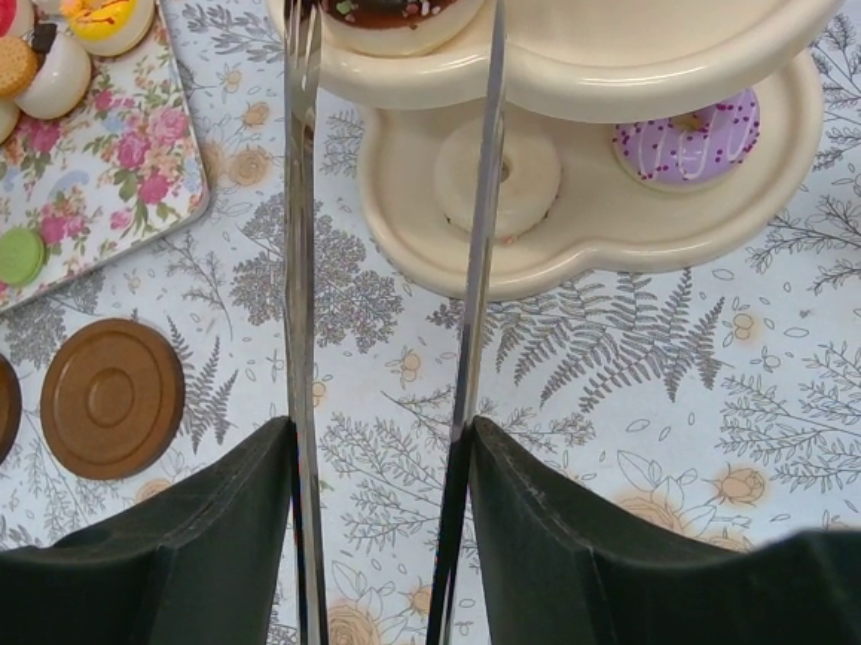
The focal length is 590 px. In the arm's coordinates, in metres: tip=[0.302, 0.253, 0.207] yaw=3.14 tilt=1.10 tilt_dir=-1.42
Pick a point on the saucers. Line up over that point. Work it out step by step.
Saucers: at (110, 397)
Going straight down, the gripper lands at: (483, 456)
Offset right in the picture ≈ -0.248 m
Offset up in the picture ≈ 0.042 m
Picture right, in the arm's axes = (cos(yaw), sin(yaw)) = (cos(3.14), sin(3.14)) = (-1.000, 0.002)
Picture up, in the arm's axes = (-sin(yaw), cos(yaw)) = (-0.002, -1.000)
Move = offset right × picture right + offset up × picture up = -0.248 × (-1.000, 0.002) + 0.042 × (-0.002, -1.000) = (0.248, -0.042) m
Target = tip + move = (0.302, 0.253) + (0.248, -0.042) = (0.550, 0.211) m
Distance to move = √(0.248² + (-0.042)²) = 0.252 m
Lined up to begin with (within 0.02 m)? 0.252 ≥ 0.02, so no
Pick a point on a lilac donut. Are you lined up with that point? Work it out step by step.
Lilac donut: at (684, 134)
Going straight down, the gripper lands at: (483, 456)
Offset right in the picture ≈ 0.112 m
Offset up in the picture ≈ 0.156 m
Picture right, in the arm's axes = (cos(yaw), sin(yaw)) = (cos(3.14), sin(3.14)) = (-1.000, 0.002)
Picture up, in the arm's axes = (-sin(yaw), cos(yaw)) = (-0.002, -1.000)
Move = offset right × picture right + offset up × picture up = 0.112 × (-1.000, 0.002) + 0.156 × (-0.002, -1.000) = (-0.112, -0.156) m
Target = tip + move = (0.302, 0.253) + (-0.112, -0.156) = (0.190, 0.097) m
Distance to move = √((-0.112)² + (-0.156)²) = 0.192 m
Lined up (within 0.02 m)? 0.192 ≥ 0.02, so no
